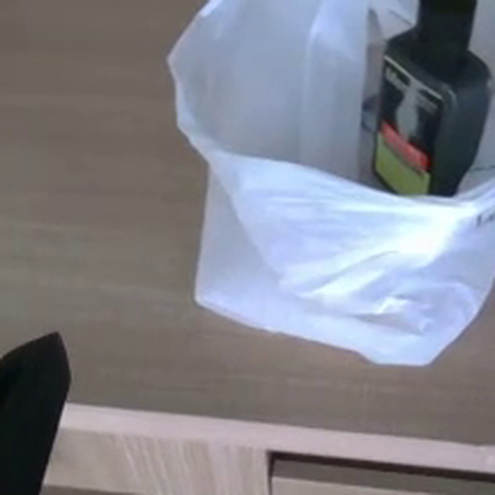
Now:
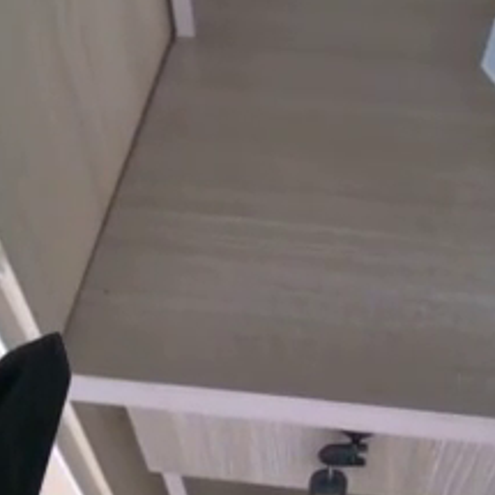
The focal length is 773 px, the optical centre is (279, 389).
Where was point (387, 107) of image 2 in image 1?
[115, 102]
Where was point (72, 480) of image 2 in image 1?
out of view
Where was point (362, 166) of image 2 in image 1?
[72, 161]
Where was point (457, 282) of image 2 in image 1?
[129, 274]
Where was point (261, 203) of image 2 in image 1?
out of view
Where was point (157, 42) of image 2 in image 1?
out of view
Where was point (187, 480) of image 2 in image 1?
out of view
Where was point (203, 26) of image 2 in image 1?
out of view
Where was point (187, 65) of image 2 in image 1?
out of view
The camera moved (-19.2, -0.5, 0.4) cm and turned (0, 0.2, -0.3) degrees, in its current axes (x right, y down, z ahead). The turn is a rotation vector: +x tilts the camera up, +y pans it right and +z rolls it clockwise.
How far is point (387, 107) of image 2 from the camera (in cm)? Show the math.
Same point in image 1: (115, 102)
Lens distortion: small
Corrected for the turn = (115, 102) rotated by (0, -0.2, 0.3) degrees = (114, 101)
Parallax in x = 114 - 387 = -273 px
Pixels from centre = 114 - 279 = -165 px
Depth = (focal length · move right - pixels from centre · move ahead) / parallax = (773 · (-19.2) - (-165) · 0.4) / (-273) = (-14841.6 - (-66)) / (-273) = -14775.6 / (-273) = 54.1 cm
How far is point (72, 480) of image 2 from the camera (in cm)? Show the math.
Same point in image 1: out of view, so can't triangulate
Depth ≈ 49.3 cm
